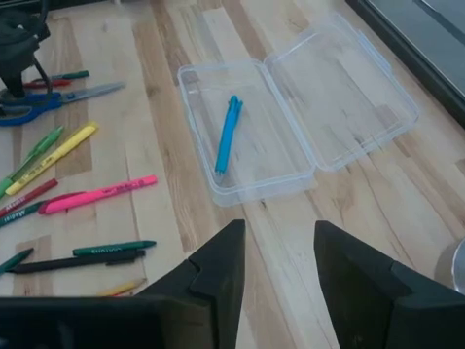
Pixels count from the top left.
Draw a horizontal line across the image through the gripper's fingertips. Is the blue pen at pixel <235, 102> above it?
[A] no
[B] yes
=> [B] yes
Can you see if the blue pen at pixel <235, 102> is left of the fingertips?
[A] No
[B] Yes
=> [B] Yes
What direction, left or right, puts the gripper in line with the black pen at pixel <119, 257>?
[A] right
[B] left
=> [B] left
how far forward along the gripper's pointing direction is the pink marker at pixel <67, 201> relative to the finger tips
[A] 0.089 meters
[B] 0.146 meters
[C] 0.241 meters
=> [C] 0.241 meters
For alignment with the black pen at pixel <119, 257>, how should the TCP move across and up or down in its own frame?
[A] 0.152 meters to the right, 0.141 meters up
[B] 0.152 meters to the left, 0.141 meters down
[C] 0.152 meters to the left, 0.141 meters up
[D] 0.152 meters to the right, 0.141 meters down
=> [B] 0.152 meters to the left, 0.141 meters down
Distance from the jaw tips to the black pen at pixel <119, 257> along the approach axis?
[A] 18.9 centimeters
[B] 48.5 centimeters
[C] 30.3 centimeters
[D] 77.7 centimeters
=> [A] 18.9 centimeters
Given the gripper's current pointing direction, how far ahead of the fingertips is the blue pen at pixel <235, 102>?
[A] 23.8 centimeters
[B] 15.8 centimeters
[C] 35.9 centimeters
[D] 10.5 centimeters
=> [C] 35.9 centimeters
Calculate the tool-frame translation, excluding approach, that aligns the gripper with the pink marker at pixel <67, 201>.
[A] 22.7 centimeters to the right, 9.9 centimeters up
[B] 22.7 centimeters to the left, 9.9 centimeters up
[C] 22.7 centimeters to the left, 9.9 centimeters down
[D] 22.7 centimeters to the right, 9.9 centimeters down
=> [C] 22.7 centimeters to the left, 9.9 centimeters down
